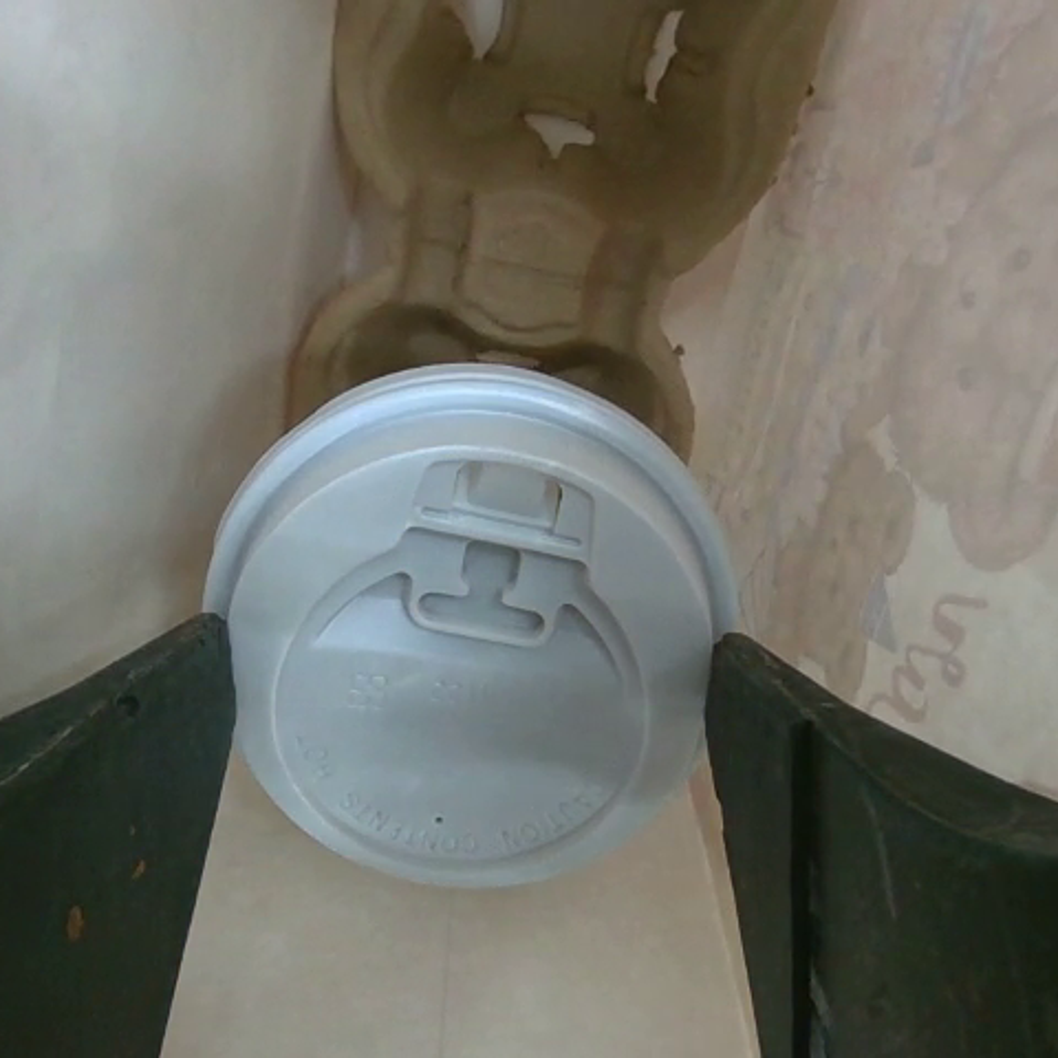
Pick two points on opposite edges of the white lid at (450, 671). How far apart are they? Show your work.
Actual size ≈ 8.5 cm
Opposite edges: (394, 875), (532, 373)
Size in the image = √((532 - 394)² + (875 - 373)²) = 521 px
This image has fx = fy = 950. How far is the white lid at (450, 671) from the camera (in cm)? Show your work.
Distance = focal length × actual size / size in the image = 950 × 8.5 / 521 = 15.5 cm
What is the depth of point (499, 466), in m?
0.14
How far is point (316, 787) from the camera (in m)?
0.15
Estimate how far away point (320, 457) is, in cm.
13.8
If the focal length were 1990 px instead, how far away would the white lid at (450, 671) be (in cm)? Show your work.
Distance = focal length × actual size / size in the image = 1990 × 8.5 / 521 = 32.5 cm
